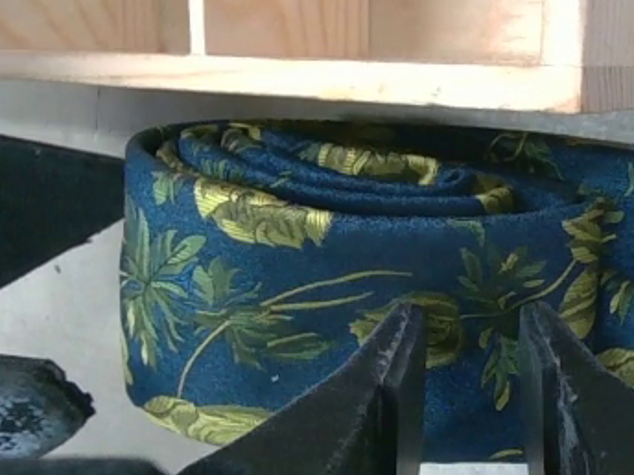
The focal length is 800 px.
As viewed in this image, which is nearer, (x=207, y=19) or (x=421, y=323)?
(x=421, y=323)

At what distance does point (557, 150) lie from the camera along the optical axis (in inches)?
6.36

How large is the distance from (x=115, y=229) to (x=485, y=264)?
0.16 metres

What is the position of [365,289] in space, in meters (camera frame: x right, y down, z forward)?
(0.009, 0.010, 0.147)

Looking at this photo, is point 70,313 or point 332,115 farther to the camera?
point 70,313

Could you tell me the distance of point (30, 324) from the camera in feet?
1.06

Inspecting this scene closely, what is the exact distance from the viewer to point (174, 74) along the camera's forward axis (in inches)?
6.48

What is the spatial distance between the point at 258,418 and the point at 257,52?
7.3 centimetres

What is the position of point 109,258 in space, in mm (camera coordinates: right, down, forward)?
(-66, 7, 283)

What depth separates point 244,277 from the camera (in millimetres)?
153

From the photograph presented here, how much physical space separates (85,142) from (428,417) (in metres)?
0.17

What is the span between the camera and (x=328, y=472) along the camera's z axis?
0.240ft

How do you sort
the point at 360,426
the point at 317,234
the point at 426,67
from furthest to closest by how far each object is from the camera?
1. the point at 317,234
2. the point at 426,67
3. the point at 360,426

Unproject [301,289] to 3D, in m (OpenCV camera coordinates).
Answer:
(-0.002, 0.010, 0.150)

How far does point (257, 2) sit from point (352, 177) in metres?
0.04

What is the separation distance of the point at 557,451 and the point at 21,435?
0.288 feet

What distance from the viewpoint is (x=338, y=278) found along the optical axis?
0.485 feet

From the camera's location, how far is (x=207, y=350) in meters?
0.16

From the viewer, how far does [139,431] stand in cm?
29.0

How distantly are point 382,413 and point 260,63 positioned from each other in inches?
3.00

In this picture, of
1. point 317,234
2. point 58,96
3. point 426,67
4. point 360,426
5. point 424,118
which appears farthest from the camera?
point 58,96

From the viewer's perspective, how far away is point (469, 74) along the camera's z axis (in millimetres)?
121

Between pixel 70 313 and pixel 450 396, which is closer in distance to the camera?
pixel 450 396
